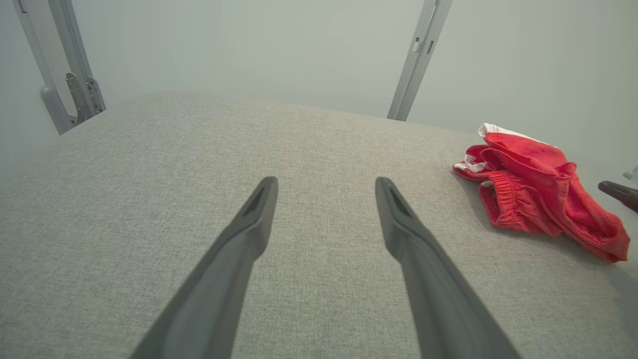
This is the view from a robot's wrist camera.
The spot at pixel (418, 79) or the garment @ (534, 194): which one is nearer the camera? garment @ (534, 194)
Is the spot at pixel (497, 63) further away from the camera than the spot at pixel (519, 150)? Reply YES or NO. YES
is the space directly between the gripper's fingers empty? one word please yes
Give me the range from the camera to the spot at pixel (359, 210). Give it in inches. Digits only. 9.7
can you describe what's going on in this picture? a gripper with two grey fingers is held over a surface covered in grey fabric, with pale panels and metal posts behind it. a crumpled red and white piece of clothing lies off to the right, and part of something dark pokes in at the right edge.
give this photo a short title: gripper over a grey surface
